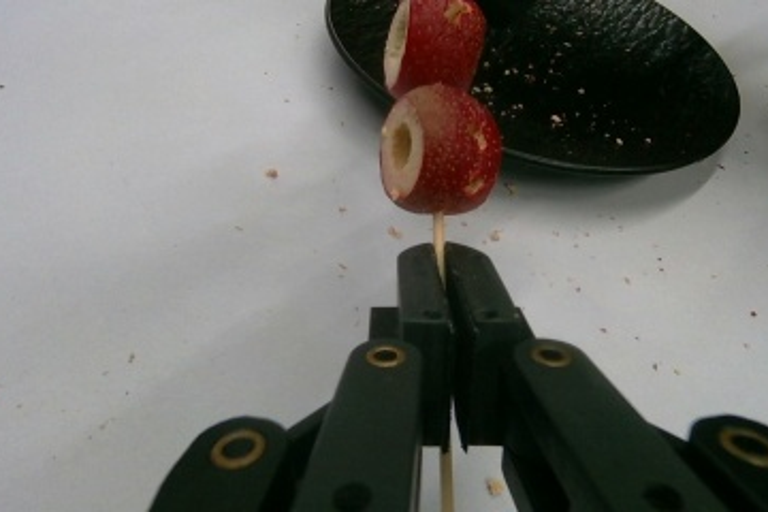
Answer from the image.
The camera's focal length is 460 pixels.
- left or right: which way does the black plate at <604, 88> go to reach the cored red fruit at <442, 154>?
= left
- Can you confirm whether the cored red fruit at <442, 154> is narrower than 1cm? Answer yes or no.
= No.
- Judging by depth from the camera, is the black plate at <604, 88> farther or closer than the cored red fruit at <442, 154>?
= farther
